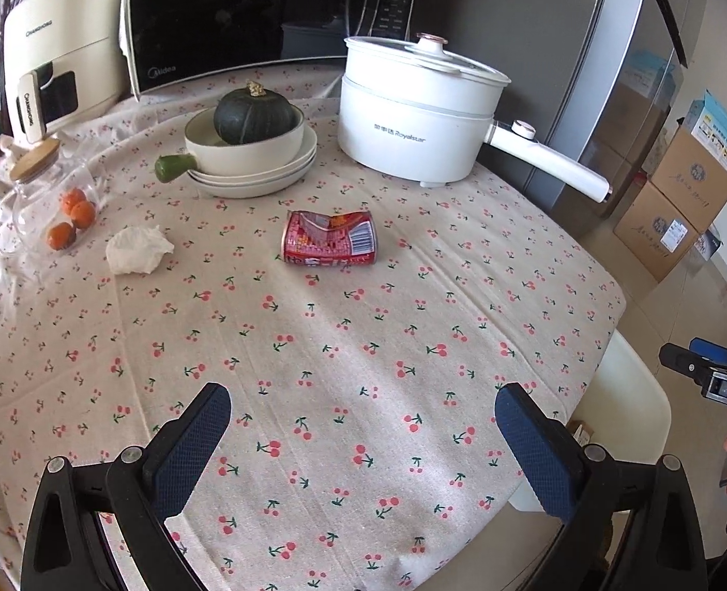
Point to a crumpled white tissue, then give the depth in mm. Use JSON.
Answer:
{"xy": [138, 250], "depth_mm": 251}

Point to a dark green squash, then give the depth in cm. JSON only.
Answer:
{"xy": [254, 115], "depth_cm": 30.0}

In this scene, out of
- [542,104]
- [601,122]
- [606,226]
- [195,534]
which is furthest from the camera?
[606,226]

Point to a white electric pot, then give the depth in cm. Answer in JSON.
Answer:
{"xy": [416, 106], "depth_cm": 31.9}

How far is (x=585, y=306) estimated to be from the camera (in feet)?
1.032

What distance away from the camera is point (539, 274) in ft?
1.110

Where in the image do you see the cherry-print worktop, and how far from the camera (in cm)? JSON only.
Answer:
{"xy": [323, 360], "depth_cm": 24.6}

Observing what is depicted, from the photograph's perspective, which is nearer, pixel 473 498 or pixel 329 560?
pixel 329 560

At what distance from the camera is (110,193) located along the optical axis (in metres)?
0.330

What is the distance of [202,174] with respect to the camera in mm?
301

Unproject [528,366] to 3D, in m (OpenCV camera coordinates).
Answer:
(0.147, 0.064, 0.253)

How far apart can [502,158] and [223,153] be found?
1.716 feet

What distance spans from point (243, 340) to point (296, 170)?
0.668 feet

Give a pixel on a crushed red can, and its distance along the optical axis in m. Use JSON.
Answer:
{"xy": [329, 242], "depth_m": 0.271}

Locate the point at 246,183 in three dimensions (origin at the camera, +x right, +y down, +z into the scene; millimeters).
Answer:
(-126, -121, 313)

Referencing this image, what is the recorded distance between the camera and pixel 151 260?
0.255m

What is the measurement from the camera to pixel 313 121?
49.4 centimetres

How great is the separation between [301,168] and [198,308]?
0.196 metres

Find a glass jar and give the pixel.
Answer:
[44,205]

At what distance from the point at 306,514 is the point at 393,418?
0.094 meters

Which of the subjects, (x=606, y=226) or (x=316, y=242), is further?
(x=606, y=226)

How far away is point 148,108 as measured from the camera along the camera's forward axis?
332mm

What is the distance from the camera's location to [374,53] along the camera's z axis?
289mm
